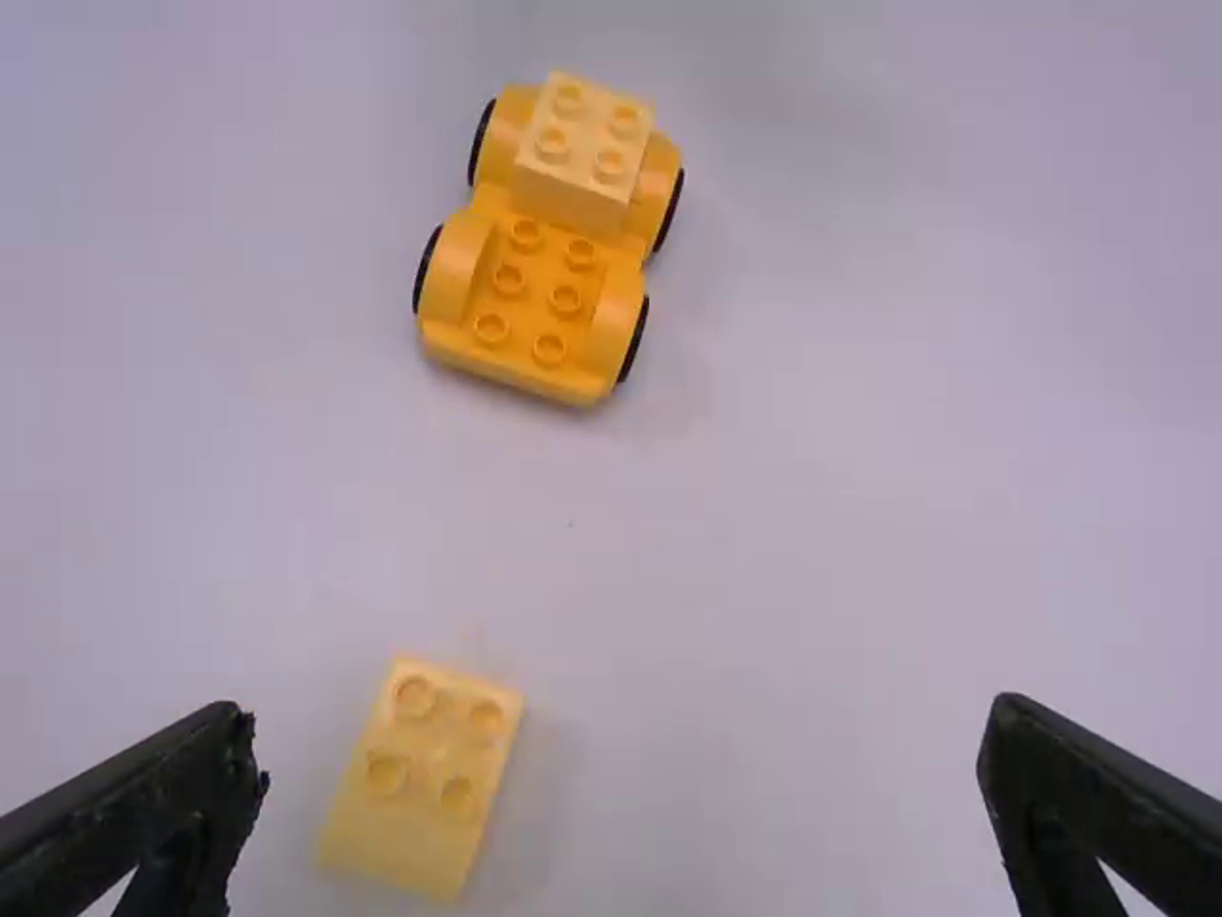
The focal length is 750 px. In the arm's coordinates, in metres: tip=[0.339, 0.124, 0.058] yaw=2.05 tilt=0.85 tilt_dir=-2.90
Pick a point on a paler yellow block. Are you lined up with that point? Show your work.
Paler yellow block: at (417, 791)
Going straight down, the gripper lands at: (519, 749)
Offset right in the picture ≈ -0.024 m
Offset up in the picture ≈ -0.008 m
Picture right, in the arm's axes = (cos(yaw), sin(yaw)) = (cos(2.05), sin(2.05)) = (-0.461, 0.887)
Picture up, in the arm's axes = (-sin(yaw), cos(yaw)) = (-0.887, -0.461)
Move = offset right × picture right + offset up × picture up = -0.024 × (-0.461, 0.887) + (-0.008) × (-0.887, -0.461) = (0.018, -0.018) m
New position = tip + move = (0.339, 0.124) + (0.018, -0.018) = (0.357, 0.106) m
Length of the move = √(0.018² + (-0.018)²) = 0.025 m
Lined up (within 0.02 m)? 0.025 ≥ 0.02, so no
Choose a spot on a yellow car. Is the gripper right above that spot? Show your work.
Yellow car: at (527, 297)
Going straight down, the gripper lands at: (519, 749)
Offset right in the picture ≈ -0.005 m
Offset up in the picture ≈ 0.113 m
Picture right, in the arm's axes = (cos(yaw), sin(yaw)) = (cos(2.05), sin(2.05)) = (-0.461, 0.887)
Picture up, in the arm's axes = (-sin(yaw), cos(yaw)) = (-0.887, -0.461)
Move = offset right × picture right + offset up × picture up = -0.005 × (-0.461, 0.887) + 0.113 × (-0.887, -0.461) = (-0.098, -0.057) m
New position = tip + move = (0.339, 0.124) + (-0.098, -0.057) = (0.241, 0.067) m
Length of the move = √((-0.098)² + (-0.057)²) = 0.113 m
Lined up (within 0.02 m)? 0.113 ≥ 0.02, so no
